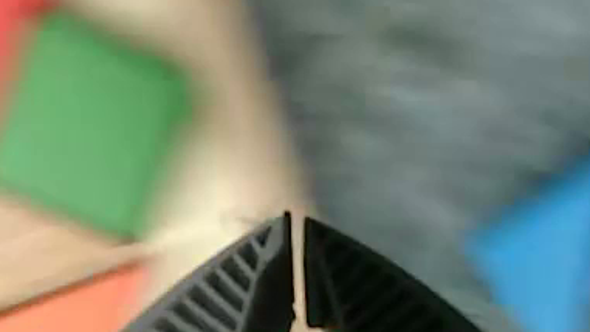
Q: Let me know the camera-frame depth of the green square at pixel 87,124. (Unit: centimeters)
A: 13.9 cm.
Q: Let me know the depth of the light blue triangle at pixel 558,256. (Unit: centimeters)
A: 13.8 cm.
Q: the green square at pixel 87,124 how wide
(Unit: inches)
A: 1.3 in.
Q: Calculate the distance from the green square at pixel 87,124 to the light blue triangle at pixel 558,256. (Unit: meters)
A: 0.097 m.
